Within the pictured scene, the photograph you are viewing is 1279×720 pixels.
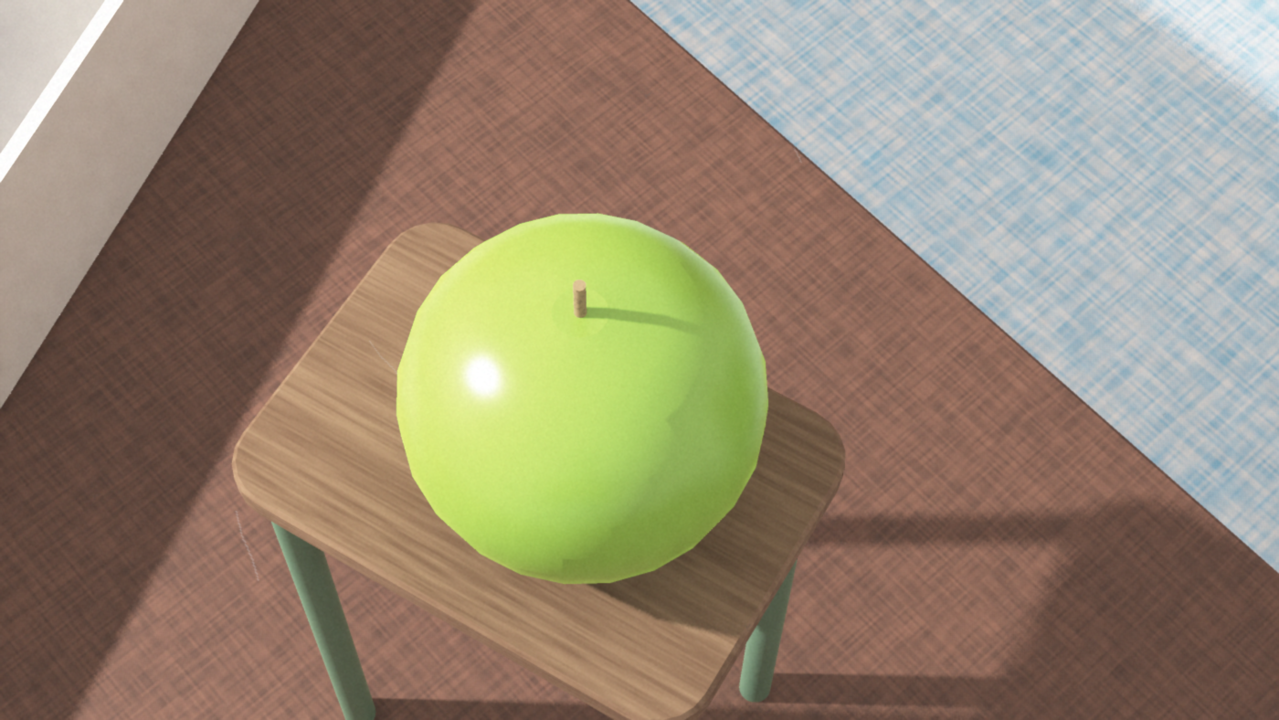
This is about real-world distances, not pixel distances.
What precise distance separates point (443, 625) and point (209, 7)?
23.3cm

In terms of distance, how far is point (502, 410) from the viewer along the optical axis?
37.1cm

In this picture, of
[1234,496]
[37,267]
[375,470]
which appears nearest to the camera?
[375,470]

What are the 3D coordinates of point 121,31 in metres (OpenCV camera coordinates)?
(-0.163, -0.104, 0.618)

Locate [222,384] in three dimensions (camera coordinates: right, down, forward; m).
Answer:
(-0.135, 0.008, 0.634)

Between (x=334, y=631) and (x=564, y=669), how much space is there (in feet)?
0.383

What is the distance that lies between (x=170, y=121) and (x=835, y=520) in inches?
10.45

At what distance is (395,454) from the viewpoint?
0.438 metres

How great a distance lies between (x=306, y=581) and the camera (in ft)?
1.574

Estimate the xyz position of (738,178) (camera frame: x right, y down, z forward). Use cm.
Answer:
(3.4, -6.2, 67.4)

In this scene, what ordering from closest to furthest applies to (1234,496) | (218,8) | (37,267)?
(37,267), (218,8), (1234,496)

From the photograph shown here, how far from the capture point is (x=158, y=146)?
0.671 m

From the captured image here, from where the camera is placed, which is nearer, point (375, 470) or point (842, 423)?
point (375, 470)

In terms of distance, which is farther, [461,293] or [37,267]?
[37,267]

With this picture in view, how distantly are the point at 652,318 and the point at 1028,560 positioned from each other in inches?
10.58

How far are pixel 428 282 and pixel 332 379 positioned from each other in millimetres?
33

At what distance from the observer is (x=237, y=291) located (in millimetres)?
650

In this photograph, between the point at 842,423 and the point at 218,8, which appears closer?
the point at 842,423

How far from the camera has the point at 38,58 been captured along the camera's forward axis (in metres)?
0.690

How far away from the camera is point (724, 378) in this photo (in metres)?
0.381

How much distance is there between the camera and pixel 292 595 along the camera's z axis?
0.599 m

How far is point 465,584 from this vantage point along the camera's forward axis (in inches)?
16.65

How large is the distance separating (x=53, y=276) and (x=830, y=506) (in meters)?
0.260
